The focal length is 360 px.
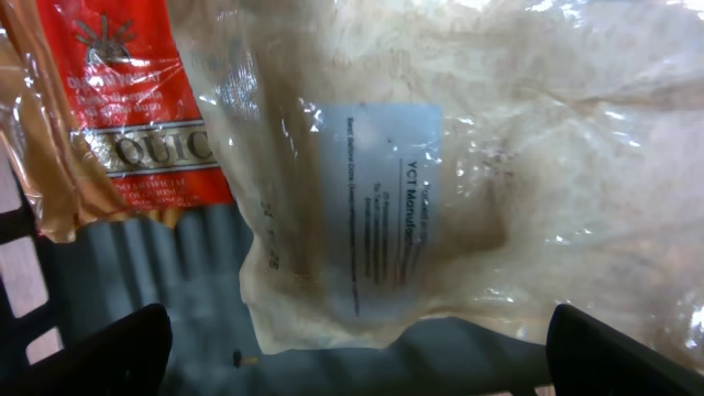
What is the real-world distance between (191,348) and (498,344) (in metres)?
0.137

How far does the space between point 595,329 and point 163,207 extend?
13.8cm

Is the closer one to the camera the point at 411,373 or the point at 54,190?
the point at 54,190

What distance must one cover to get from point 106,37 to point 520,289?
170 mm

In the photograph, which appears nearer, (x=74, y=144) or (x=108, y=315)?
(x=74, y=144)

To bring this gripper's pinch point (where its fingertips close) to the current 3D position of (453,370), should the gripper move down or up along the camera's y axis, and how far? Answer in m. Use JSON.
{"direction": "down", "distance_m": 0.043}

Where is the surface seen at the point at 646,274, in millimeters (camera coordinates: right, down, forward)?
(115, 30, 139)

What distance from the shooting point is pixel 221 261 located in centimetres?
15.3

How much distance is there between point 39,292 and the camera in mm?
130

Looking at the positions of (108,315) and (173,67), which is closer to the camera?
(173,67)

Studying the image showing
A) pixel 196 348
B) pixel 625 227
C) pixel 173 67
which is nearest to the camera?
pixel 173 67

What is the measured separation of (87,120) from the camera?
0.115 m

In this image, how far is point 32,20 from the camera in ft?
0.348

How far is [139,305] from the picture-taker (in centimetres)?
15.3

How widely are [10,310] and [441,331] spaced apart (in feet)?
0.528

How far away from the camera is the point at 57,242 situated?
0.440 ft

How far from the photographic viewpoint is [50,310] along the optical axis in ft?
0.437

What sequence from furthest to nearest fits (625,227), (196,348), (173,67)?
1. (196,348)
2. (625,227)
3. (173,67)

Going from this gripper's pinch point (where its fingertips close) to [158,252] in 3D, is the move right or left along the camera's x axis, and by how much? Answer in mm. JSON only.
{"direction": "left", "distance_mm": 82}

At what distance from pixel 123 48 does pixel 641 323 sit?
0.213 m

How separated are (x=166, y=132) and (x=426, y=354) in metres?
0.138

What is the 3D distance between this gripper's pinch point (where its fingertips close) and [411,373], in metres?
0.083

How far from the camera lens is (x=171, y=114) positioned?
11.6 cm

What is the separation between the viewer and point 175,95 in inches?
4.48

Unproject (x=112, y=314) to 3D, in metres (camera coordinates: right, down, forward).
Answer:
(-0.103, 0.049, 0.151)

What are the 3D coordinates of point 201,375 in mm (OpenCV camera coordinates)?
(-69, 80, 160)

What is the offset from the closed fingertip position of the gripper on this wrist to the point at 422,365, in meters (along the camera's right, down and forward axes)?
(0.032, 0.041, 0.064)
